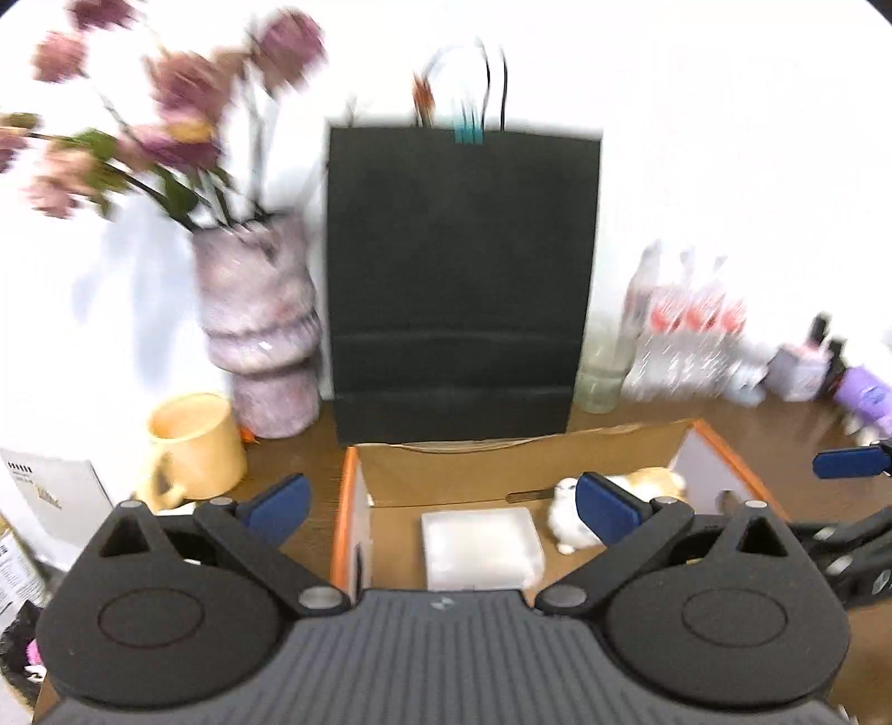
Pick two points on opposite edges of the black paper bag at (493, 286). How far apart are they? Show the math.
Actual size ~ 25.7 cm
Opposite edges: (327, 283), (588, 288)
Size in pixels = sqrt((588 - 327)**2 + (288 - 283)**2) = 261 px
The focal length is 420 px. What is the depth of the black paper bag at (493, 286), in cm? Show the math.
Depth = focal length * actual size / size in pixels = 420 * 25.7 / 261 = 41.4 cm
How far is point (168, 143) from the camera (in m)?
0.226
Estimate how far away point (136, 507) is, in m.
0.074
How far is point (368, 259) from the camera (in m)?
0.376
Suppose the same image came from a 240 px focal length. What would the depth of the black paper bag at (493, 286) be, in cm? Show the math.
Depth = focal length * actual size / size in pixels = 240 * 25.7 / 261 = 23.6 cm
